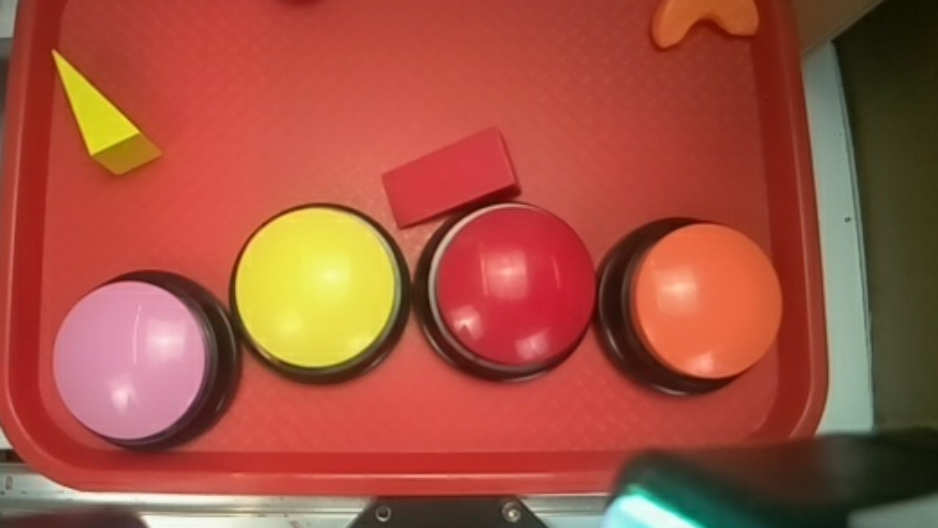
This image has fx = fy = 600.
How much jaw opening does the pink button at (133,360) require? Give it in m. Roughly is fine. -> roughly 0.07 metres
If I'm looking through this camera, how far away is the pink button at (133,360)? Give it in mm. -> Somewhere near 254 millimetres.
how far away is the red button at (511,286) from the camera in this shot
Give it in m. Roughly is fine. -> That's 0.26 metres.
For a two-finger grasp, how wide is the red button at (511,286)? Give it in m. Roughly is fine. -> Maybe 0.08 metres.
